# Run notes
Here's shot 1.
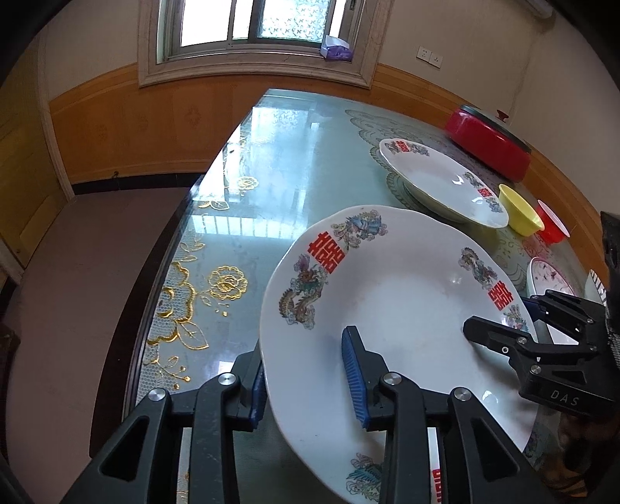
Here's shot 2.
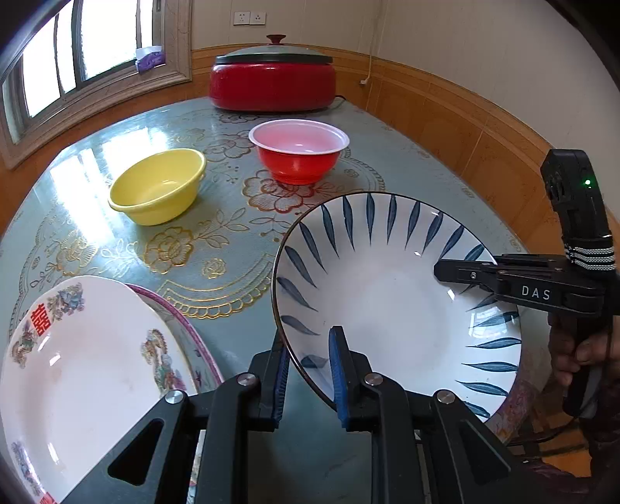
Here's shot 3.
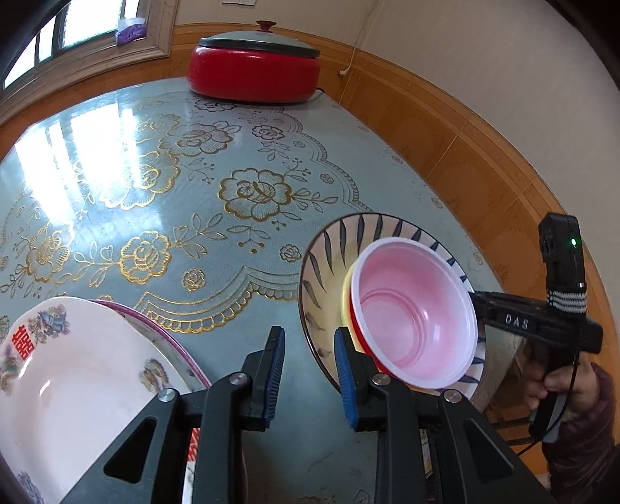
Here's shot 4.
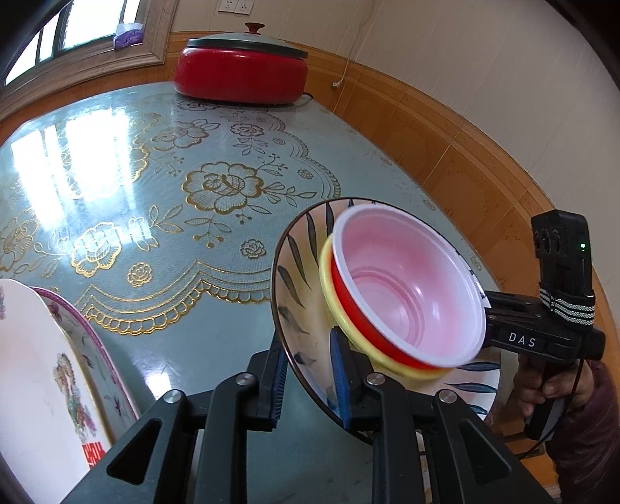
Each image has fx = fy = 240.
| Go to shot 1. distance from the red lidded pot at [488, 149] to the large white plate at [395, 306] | 27 inches |
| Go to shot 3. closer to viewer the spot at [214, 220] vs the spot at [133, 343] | the spot at [133, 343] |
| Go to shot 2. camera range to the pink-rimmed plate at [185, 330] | 5 inches |
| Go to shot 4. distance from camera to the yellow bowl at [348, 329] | 4 inches |
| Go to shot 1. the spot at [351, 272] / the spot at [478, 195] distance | 11 inches |
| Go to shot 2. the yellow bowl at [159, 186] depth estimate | 9 inches |
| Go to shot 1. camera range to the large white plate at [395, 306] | 6 inches |
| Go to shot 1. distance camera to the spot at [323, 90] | 42 inches |
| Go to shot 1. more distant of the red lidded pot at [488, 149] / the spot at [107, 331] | the spot at [107, 331] |
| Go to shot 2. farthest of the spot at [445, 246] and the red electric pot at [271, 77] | the red electric pot at [271, 77] |
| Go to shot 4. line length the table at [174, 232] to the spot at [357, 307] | 6 inches |
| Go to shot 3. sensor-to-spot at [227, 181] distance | 10 inches |
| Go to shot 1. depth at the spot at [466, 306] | 6 inches |
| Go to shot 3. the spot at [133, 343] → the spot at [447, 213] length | 19 inches |
